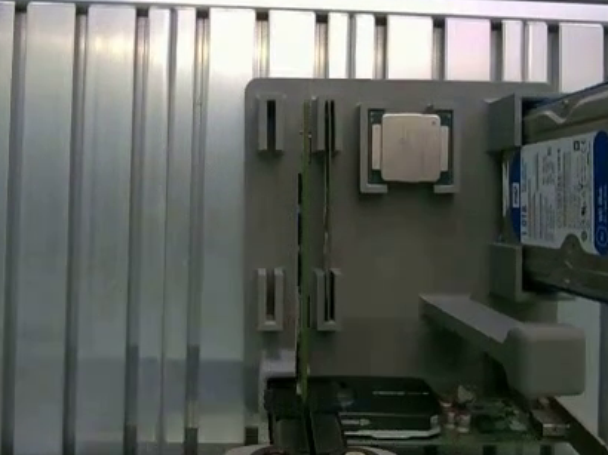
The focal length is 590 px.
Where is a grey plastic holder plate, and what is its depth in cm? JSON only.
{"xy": [405, 243], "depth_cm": 38.0}
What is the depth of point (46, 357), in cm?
37.8
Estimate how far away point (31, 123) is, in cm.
38.1
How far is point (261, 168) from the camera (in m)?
0.377
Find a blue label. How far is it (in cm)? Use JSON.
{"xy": [599, 147], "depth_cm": 27.4}
